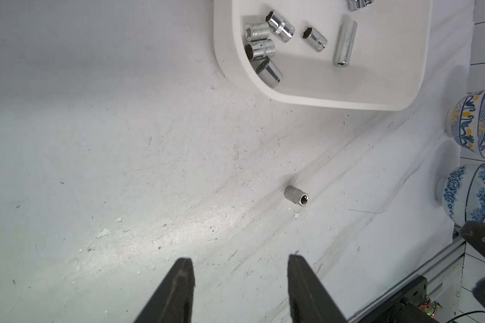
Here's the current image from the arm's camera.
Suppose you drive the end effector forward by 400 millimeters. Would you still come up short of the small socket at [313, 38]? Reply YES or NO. NO
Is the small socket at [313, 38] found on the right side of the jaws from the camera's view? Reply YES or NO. YES
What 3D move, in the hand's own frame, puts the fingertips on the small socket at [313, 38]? 88 millimeters right, 61 millimeters up and 203 millimeters forward
